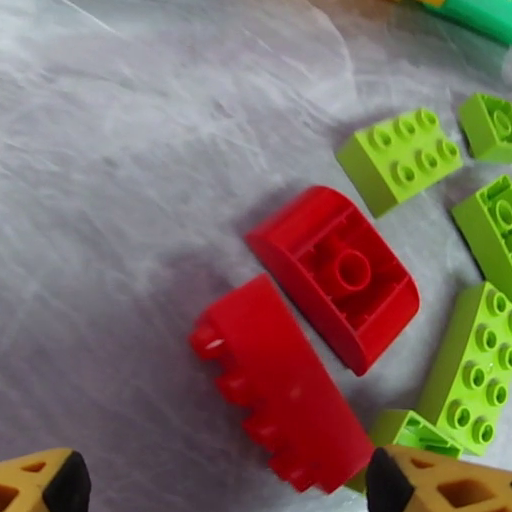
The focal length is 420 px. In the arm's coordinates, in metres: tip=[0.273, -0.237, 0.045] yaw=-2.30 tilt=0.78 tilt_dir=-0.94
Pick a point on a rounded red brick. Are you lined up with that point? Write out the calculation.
Rounded red brick: pixel (331, 276)
Spot straight below the gripper: (211, 445)
Error right in the image ≈ 0.035 m
Error up in the image ≈ 0.054 m
Image right, in the arm's axes = (cos(yaw), sin(yaw)) = (cos(-2.30), sin(-2.30)) = (-0.666, -0.746)
Image up, in the arm's axes = (-sin(yaw), cos(yaw)) = (0.746, -0.666)
Move = error right × image right + error up × image up = 0.035 × (-0.666, -0.746) + 0.054 × (0.746, -0.666) = (0.017, -0.062) m
Target = tip + move = (0.273, -0.237) + (0.017, -0.062) = (0.290, -0.299) m
Length of the move = √(0.017² + (-0.062)²) = 0.064 m
Lined up (within 0.02 m)? 0.064 ≥ 0.02, so no
